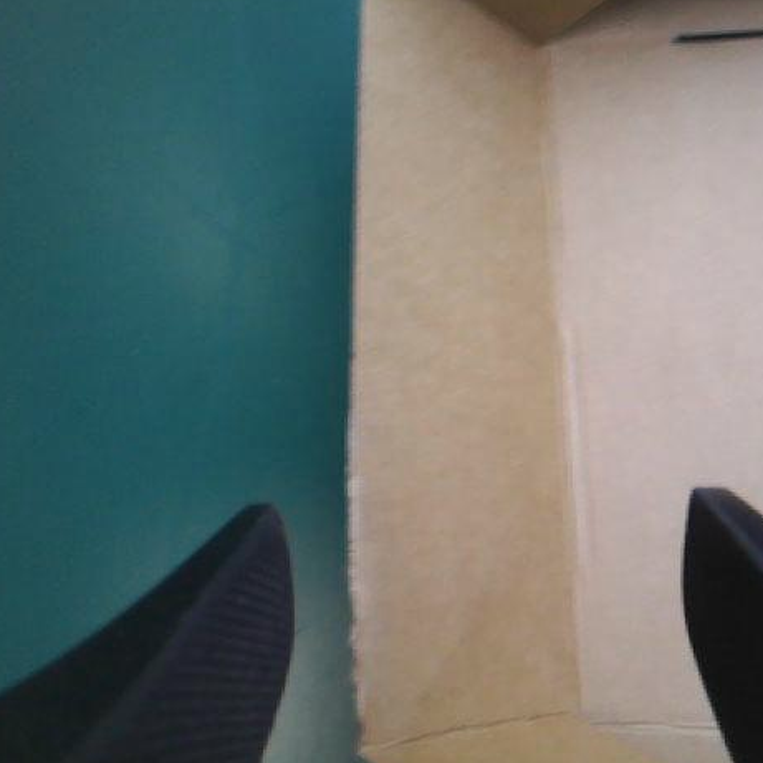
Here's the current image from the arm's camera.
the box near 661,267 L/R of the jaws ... right
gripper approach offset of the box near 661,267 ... 8.6 in
